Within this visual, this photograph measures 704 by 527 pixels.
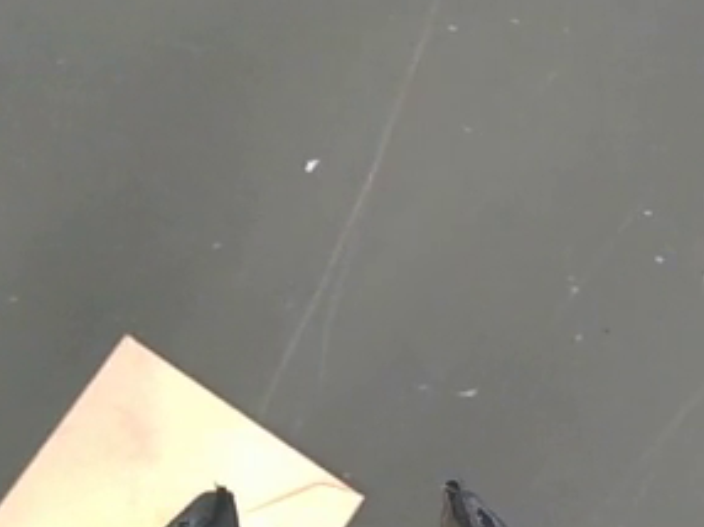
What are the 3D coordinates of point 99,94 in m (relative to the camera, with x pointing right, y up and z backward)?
(-0.101, 0.066, -0.396)

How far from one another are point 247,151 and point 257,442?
11.8 centimetres

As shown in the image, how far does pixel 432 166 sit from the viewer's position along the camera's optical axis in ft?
1.359

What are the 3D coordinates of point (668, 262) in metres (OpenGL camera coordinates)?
(0.138, 0.000, -0.423)

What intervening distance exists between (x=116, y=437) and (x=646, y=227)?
0.241 meters

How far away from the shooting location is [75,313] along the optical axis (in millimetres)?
373

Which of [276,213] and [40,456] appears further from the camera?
[276,213]

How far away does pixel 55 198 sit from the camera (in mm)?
383

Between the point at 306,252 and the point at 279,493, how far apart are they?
0.320 feet

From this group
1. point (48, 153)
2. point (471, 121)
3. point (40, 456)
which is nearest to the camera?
point (40, 456)

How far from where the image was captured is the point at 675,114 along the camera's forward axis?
44.1 cm

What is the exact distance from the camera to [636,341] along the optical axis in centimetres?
41.1

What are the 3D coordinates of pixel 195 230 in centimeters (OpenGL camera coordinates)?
(-6.2, 1.3, -39.0)

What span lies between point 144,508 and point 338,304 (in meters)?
0.111

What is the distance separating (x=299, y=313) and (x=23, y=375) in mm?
109

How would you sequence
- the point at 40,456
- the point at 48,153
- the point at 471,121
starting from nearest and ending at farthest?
the point at 40,456 → the point at 48,153 → the point at 471,121

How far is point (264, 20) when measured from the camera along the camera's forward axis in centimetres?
41.7

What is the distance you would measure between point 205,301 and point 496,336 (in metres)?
0.120

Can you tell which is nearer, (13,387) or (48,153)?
(13,387)

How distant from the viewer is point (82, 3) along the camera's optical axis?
1.327ft

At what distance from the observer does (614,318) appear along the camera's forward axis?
41.2 cm

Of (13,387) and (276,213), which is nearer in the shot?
(13,387)

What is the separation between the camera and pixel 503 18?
0.437 metres
